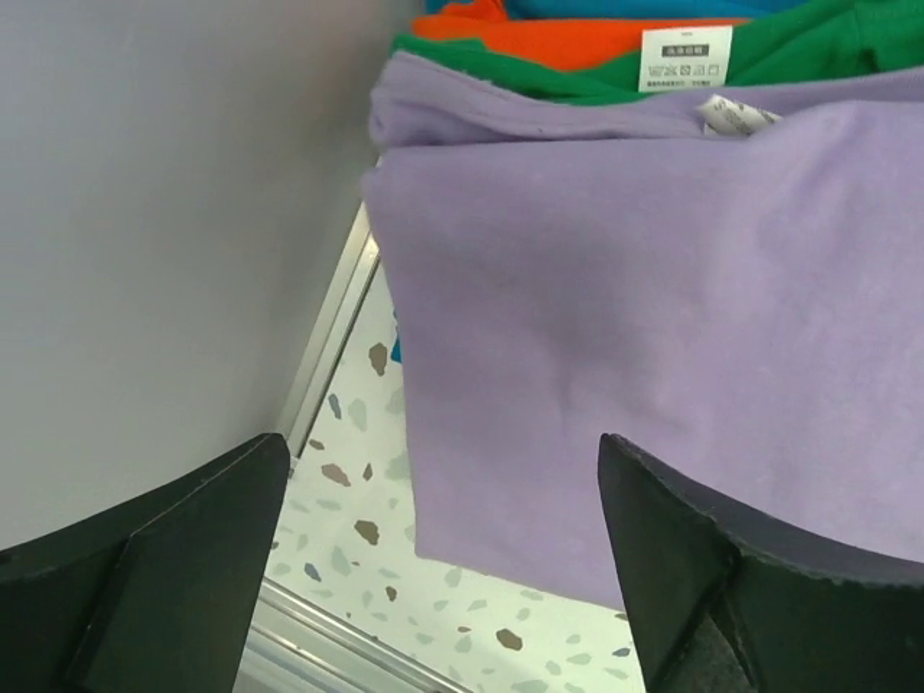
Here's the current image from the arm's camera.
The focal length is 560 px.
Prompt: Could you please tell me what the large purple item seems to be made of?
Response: It seems to be made of soft fabric.

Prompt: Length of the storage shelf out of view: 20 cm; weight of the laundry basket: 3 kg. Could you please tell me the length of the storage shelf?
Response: 20 cm

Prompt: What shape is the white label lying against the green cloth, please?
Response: Roughly rectangular

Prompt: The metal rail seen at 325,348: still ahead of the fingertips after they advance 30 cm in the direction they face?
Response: No.

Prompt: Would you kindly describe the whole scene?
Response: Several colourful pieces of cloth, including purple, green, orange and blue ones, lie on a pale speckled surface. A smooth grey panel and metal edging are on the left, and two dark gripper fingers reach in from the bottom.

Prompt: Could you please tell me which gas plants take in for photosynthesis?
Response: Carbon dioxide

